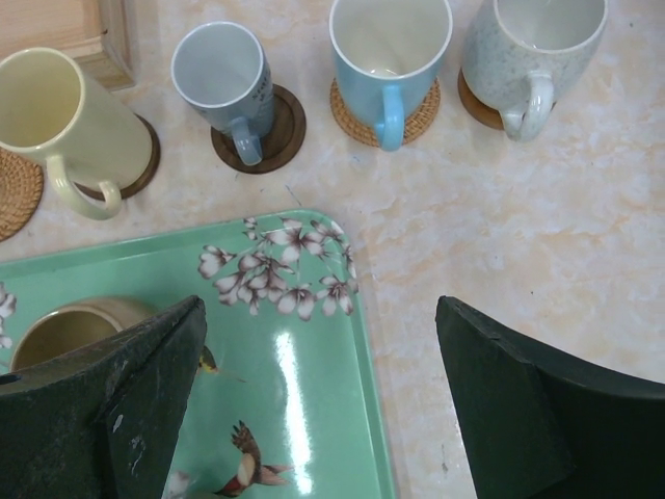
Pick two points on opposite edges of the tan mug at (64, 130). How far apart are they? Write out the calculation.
Physical size: about 7.5 cm
Edges: (36, 163), (103, 87)
Size in pixels = sqrt((103 - 36)^2 + (163 - 87)^2) = 101 px
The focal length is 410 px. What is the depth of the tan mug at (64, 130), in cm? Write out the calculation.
Depth = focal length * physical size / size in pixels = 410 * 7.5 / 101 = 30.4 cm
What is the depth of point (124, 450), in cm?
9.0
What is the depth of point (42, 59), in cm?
29.9
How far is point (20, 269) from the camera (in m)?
0.366
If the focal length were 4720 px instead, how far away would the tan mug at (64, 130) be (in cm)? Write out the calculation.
Depth = focal length * physical size / size in pixels = 4720 * 7.5 / 101 = 350.5 cm
